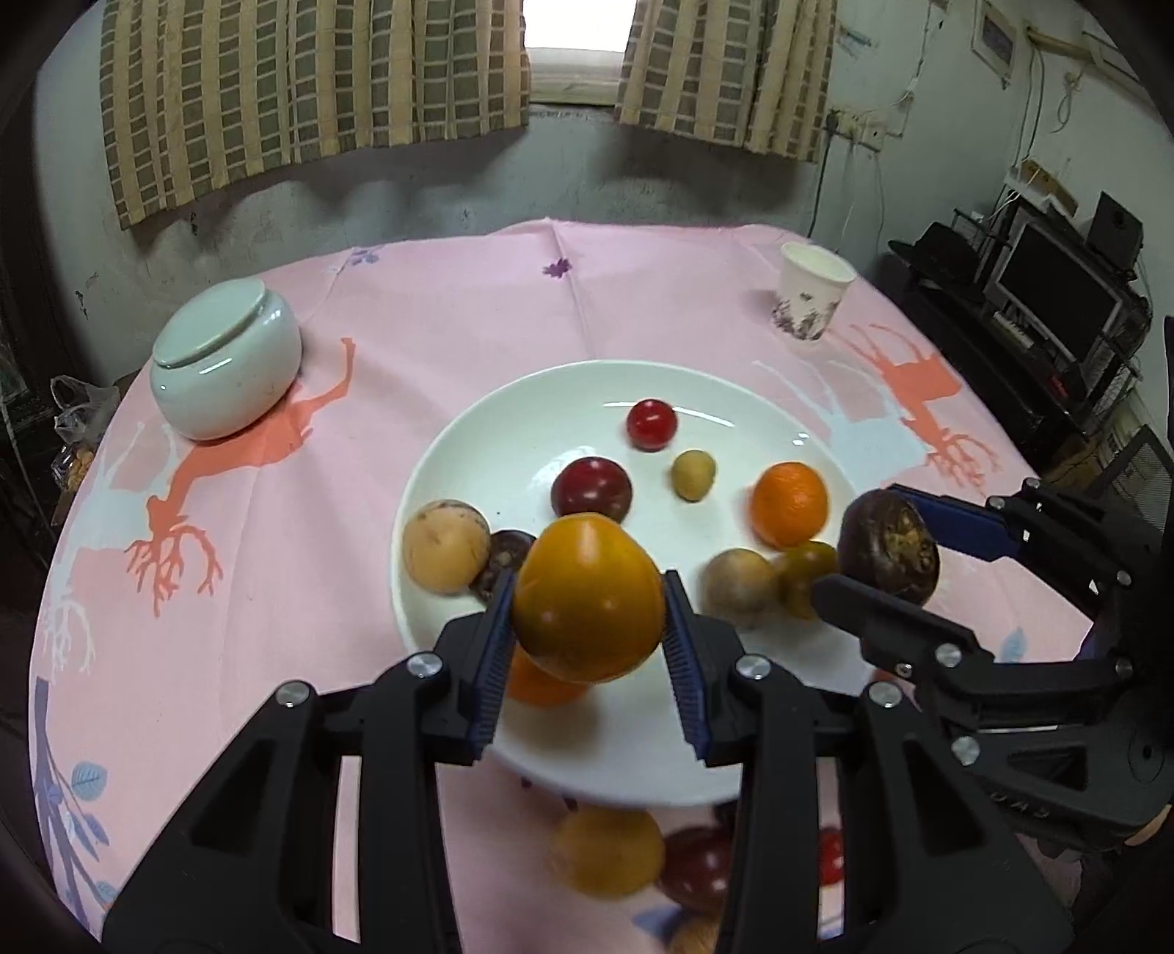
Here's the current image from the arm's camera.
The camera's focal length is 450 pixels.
**Question:** Check whether the width of the orange-yellow persimmon is under 0.02 m. (Y/N)
**Answer:** N

**Question:** Say how far the cherry tomato @ (651, 423) is from the orange-yellow persimmon @ (587, 596).
**Answer:** 0.183 m

**Question:** Is the paper cup nearer the camera than the pale lidded jar, or is it the reverse?
**Answer:** the pale lidded jar

